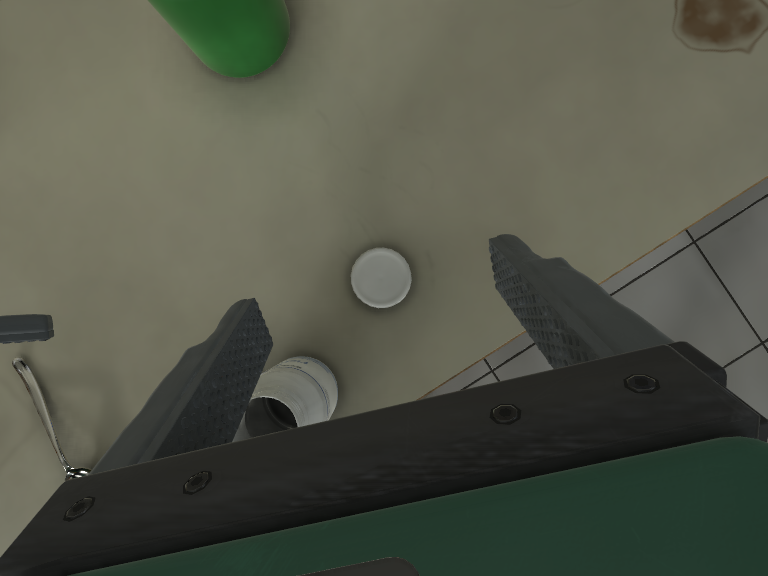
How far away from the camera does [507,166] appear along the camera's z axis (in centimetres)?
31.9

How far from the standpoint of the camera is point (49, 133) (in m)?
0.330

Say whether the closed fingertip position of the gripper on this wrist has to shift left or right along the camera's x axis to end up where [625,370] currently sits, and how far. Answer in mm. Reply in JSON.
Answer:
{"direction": "right", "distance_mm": 42}

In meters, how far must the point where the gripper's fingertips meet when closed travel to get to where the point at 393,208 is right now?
0.149

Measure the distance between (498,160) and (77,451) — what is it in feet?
1.254

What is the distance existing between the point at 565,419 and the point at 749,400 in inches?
55.56

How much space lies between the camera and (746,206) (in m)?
1.117

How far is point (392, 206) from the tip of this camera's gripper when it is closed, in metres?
0.149

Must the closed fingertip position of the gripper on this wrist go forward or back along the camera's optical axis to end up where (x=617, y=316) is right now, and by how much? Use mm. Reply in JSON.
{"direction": "back", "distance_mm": 84}

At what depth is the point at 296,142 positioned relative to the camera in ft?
1.063

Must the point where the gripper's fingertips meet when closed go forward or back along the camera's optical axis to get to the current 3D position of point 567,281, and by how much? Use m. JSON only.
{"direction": "back", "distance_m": 0.062}

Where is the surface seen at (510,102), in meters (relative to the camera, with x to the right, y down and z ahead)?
(0.094, -0.137, 0.320)

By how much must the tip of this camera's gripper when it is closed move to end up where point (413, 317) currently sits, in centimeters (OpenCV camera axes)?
(2.5, 1.9, 13.3)

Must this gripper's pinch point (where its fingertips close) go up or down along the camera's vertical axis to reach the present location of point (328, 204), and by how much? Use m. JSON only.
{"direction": "up", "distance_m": 0.065}

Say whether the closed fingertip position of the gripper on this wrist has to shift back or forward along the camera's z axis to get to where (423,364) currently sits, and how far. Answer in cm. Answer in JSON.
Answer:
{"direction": "forward", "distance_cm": 13.2}

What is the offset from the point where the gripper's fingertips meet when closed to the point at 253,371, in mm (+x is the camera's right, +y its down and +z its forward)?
(-46, 29, -21)

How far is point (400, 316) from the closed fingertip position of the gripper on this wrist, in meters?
0.136

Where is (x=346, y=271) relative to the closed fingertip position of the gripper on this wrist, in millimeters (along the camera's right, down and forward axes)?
(-25, -15, 135)

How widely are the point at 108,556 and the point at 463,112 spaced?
324 millimetres

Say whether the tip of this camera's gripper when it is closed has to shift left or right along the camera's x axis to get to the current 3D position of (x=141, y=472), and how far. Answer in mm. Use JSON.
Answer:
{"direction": "left", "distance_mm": 39}
